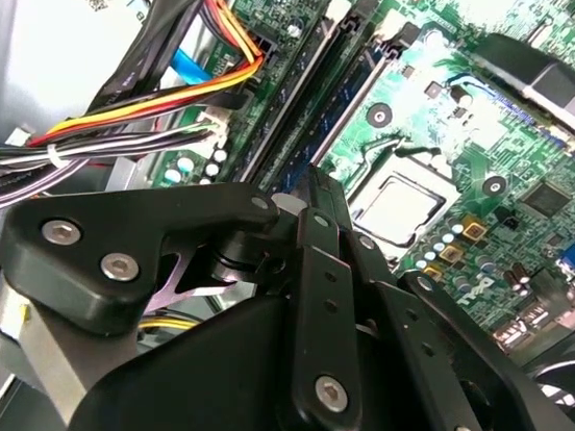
the camera and pixel (73, 372) less than 3 cm apart?
(A) Yes
(B) No
=> (B)
the camera and pixel (192, 248) less than 4 cm apart?
(A) Yes
(B) No
=> (B)
the camera and pixel (563, 76) less than 30 cm apart?
(A) No
(B) Yes
=> (B)
the camera and pixel (344, 32) less than 10 cm apart?
(A) Yes
(B) No
=> (B)
the camera and pixel (103, 96) less than 6 cm apart?
(A) Yes
(B) No
=> (B)
the camera and pixel (485, 245) less than 20 cm apart?
(A) No
(B) Yes
=> (A)
Let me check the distance from pixel (344, 32) to pixel (475, 94).
(A) 4.1 cm
(B) 2.4 cm
(C) 6.9 cm
=> (C)
Are the camera and pixel (475, 94) separated by more than 9 cm?
(A) Yes
(B) No
=> (A)
